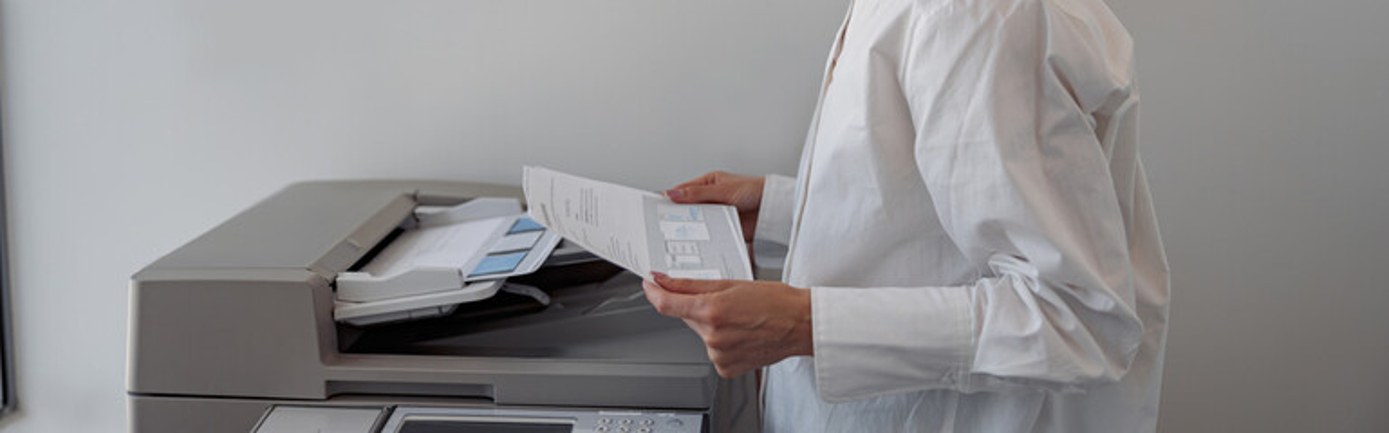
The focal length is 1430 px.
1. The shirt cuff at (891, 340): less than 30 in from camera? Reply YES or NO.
NO.
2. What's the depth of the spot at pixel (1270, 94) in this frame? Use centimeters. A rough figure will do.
Around 190 cm.
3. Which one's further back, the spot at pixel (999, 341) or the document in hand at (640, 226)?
The document in hand at (640, 226).
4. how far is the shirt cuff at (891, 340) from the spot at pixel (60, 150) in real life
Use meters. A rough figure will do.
Around 1.28 m.
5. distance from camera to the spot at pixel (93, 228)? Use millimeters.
Around 2034 mm.
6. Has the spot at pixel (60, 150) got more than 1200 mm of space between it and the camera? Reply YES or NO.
YES.
